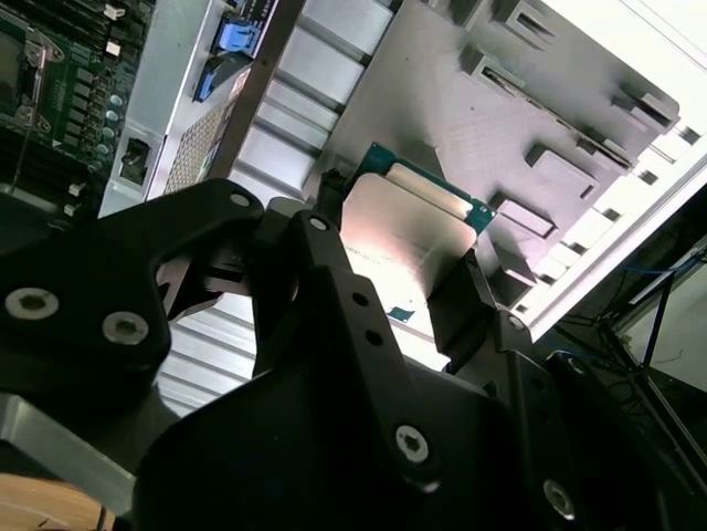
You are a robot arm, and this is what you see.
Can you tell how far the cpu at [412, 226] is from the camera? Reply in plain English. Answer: The distance between the lens and the cpu at [412, 226] is 0.143 meters.
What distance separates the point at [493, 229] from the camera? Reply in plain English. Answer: From the lens, the point at [493, 229] is about 0.377 meters away.
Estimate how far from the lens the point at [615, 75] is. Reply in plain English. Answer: The point at [615, 75] sits 0.306 meters from the camera.
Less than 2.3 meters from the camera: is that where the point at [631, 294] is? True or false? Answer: True
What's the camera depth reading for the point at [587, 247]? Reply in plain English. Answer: The range from the camera to the point at [587, 247] is 0.394 meters.
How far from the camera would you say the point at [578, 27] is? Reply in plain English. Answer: The depth of the point at [578, 27] is 0.290 meters.
